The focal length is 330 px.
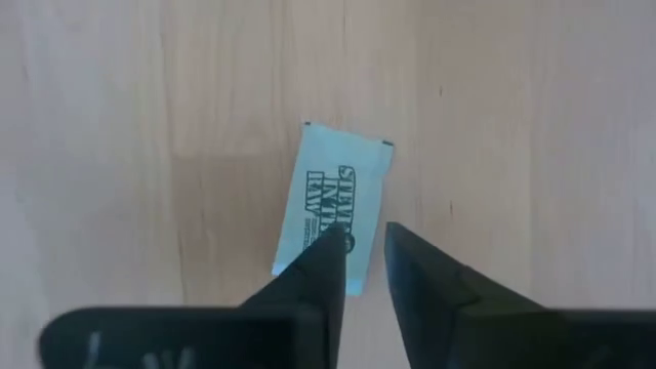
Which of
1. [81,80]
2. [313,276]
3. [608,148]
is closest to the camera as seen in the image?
[313,276]

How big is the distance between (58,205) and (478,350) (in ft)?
0.450

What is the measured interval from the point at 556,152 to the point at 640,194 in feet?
0.142

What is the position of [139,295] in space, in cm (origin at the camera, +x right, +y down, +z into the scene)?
(-6.9, 4.1, 12.2)

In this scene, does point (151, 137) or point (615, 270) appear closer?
point (151, 137)

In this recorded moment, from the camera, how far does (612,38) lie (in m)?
0.132

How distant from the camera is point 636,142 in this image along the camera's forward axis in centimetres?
13.7

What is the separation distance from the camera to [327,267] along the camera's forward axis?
0.230 feet

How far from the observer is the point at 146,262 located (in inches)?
4.79

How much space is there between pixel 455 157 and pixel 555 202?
4.7 centimetres

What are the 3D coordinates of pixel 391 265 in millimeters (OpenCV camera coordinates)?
(17, 21, 86)

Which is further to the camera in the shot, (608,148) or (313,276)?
(608,148)

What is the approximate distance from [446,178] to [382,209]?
1.10 inches

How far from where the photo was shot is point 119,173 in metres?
0.118

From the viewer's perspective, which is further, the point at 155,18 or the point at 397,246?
the point at 155,18

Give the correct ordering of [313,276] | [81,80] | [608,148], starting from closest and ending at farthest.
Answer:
[313,276] < [81,80] < [608,148]

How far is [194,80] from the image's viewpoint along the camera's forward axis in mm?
118

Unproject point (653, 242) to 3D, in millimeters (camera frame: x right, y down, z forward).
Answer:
(140, 25, 142)

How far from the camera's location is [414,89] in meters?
0.126

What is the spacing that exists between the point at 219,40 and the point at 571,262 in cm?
16.6

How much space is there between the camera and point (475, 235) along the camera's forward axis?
133 mm

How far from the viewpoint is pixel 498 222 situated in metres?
0.134
